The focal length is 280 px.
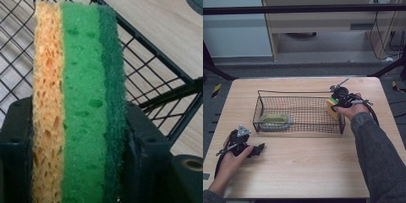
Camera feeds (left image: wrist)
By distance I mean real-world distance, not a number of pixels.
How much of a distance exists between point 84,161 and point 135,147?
15 mm

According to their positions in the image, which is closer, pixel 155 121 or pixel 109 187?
pixel 109 187

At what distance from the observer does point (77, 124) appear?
0.254 ft

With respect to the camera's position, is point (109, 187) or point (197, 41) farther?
point (197, 41)

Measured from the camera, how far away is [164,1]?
22.8cm

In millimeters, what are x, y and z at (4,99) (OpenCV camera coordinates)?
(-63, -2, 174)

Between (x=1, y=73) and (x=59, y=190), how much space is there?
0.398 ft

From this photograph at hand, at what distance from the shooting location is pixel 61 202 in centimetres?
7.8

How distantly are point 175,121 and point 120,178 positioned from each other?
0.130 meters

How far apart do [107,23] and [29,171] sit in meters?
0.050

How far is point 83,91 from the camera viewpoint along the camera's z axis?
79mm

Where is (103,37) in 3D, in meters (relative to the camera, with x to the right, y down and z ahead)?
(0.000, -0.019, 0.085)

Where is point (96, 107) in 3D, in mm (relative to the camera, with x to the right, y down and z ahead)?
(-2, 2, 79)

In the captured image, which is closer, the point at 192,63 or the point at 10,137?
the point at 10,137

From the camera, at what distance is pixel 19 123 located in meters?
0.080

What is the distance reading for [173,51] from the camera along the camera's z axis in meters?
0.220

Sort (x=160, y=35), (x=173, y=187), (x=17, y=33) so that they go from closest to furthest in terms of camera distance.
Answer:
(x=173, y=187) < (x=17, y=33) < (x=160, y=35)

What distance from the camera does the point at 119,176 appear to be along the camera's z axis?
84 millimetres

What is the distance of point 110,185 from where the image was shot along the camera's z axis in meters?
0.081

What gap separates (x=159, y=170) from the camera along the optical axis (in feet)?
0.254

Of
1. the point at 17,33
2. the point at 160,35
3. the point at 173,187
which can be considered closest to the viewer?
the point at 173,187
